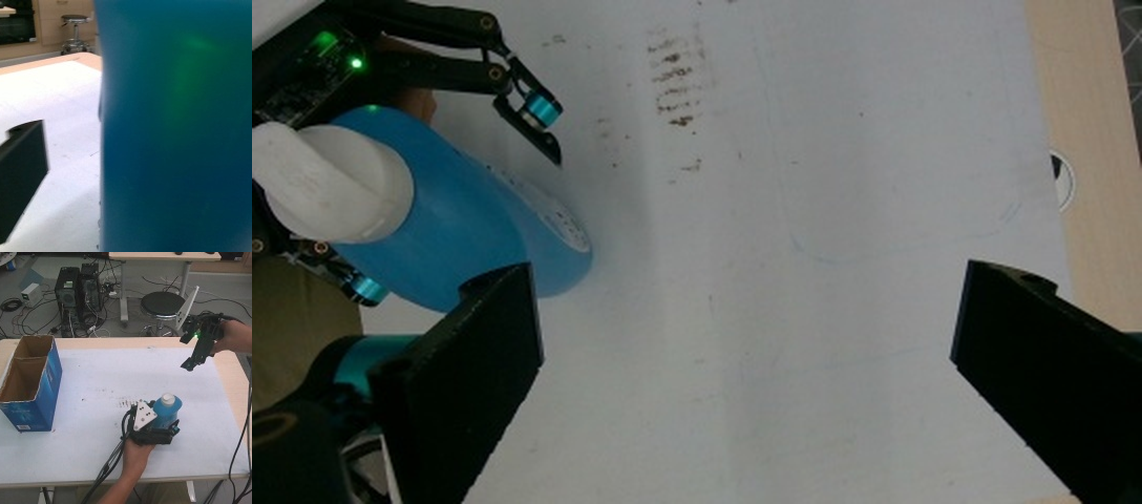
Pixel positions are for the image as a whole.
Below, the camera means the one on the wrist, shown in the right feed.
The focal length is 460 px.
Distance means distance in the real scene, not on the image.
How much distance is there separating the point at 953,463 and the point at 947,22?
322mm

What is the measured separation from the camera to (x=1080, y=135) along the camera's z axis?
1.172 feet

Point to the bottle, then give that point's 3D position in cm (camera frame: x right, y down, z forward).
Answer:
(463,230), at (-7.9, -0.7, 15.4)

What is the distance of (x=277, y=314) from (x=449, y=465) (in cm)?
50.8

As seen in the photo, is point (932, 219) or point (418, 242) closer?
point (418, 242)

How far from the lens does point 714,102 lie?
0.324m

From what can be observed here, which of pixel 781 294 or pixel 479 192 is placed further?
pixel 781 294

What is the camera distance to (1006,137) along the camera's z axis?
1.096ft

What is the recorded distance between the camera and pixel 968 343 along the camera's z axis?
0.095 metres

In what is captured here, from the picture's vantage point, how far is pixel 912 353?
1.074 ft

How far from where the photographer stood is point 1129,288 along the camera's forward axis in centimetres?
35.4

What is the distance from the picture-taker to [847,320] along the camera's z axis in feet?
1.069

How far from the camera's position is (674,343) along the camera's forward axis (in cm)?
32.0

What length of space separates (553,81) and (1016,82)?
33.9 centimetres

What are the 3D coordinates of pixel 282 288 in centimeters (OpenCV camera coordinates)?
(-39.6, 3.6, 43.3)

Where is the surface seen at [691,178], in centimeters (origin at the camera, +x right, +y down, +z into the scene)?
(-0.3, -5.2, 32.2)

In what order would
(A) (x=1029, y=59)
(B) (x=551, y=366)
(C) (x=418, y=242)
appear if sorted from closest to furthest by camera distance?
1. (C) (x=418, y=242)
2. (B) (x=551, y=366)
3. (A) (x=1029, y=59)

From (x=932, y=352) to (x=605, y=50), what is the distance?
31.9 centimetres
